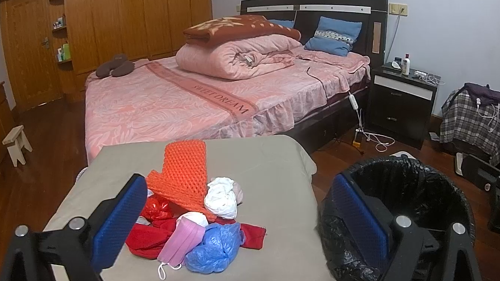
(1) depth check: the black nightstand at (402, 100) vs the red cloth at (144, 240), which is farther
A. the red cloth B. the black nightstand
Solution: B
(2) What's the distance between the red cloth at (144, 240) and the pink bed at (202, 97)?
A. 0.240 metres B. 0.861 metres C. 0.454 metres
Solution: B
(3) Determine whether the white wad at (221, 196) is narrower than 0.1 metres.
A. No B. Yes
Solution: B
